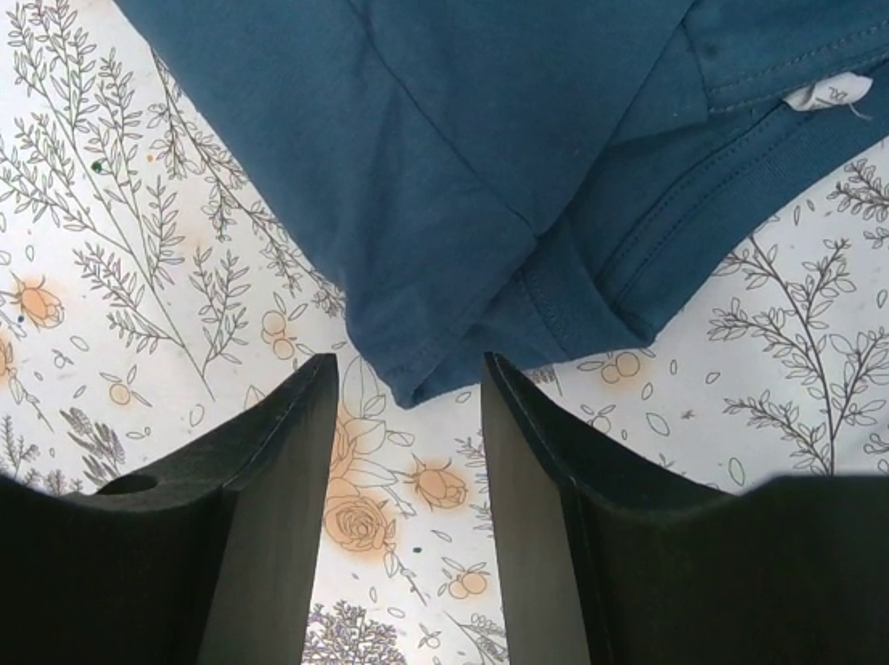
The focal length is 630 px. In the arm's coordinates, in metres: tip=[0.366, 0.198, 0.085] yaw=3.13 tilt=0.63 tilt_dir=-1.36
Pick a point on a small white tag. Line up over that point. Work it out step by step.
Small white tag: at (848, 87)
Spot straight below the gripper: (436, 307)
Gap right in the picture: about 0.109 m
Gap up in the picture: about 0.065 m
Picture right, in the arm's axes = (cos(yaw), sin(yaw)) = (cos(3.13), sin(3.13)) = (-1.000, 0.012)
Picture up, in the arm's axes = (-sin(yaw), cos(yaw)) = (-0.012, -1.000)
Move = gap right * picture right + gap up * picture up = 0.109 * (-1.000, 0.012) + 0.065 * (-0.012, -1.000) = (-0.110, -0.064) m
Goal = tip + move = (0.366, 0.198) + (-0.110, -0.064) = (0.256, 0.134) m
Distance to move = sqrt((-0.110)^2 + (-0.064)^2) = 0.127 m
Lined up before the move (within 0.02 m)? 0.127 >= 0.02, so no
